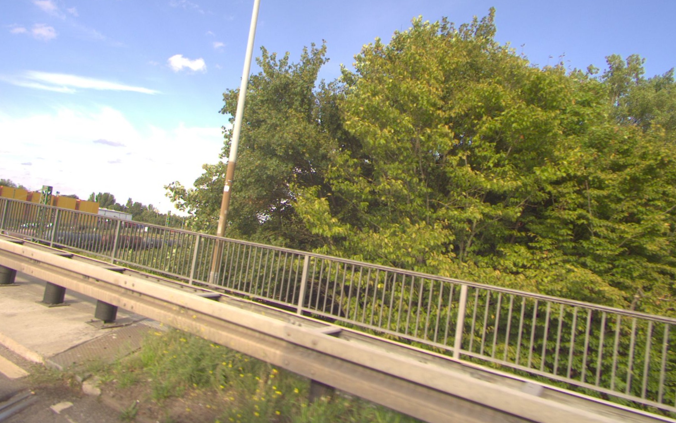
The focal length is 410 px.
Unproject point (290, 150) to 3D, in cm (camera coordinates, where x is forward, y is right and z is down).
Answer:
(878, -102, -126)

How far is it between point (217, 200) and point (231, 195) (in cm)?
138

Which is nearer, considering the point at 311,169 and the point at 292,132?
the point at 292,132

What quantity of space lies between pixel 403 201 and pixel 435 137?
2.25 meters

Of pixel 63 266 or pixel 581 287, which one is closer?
pixel 63 266

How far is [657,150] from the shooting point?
808cm

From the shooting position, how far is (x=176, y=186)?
14.5m

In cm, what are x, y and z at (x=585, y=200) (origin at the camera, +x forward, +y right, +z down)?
(942, 574, -24)

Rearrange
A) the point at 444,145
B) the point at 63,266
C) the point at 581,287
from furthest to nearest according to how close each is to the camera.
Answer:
the point at 581,287, the point at 444,145, the point at 63,266

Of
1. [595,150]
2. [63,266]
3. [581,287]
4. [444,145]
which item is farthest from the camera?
[595,150]

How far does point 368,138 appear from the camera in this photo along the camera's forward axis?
7.84 m

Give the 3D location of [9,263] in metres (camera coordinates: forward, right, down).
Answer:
(4.99, -4.00, 0.61)

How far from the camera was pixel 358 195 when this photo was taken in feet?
31.7

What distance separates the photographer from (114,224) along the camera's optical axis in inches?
354

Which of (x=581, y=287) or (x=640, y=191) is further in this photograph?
(x=640, y=191)

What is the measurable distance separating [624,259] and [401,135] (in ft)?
18.5

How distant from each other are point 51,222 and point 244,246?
5.57 m

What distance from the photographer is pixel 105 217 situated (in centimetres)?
917

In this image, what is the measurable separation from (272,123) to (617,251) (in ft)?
25.9

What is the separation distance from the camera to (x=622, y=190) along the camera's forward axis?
888cm

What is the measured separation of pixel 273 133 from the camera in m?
8.96

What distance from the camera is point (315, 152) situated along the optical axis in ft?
33.8

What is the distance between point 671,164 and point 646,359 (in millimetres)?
3803
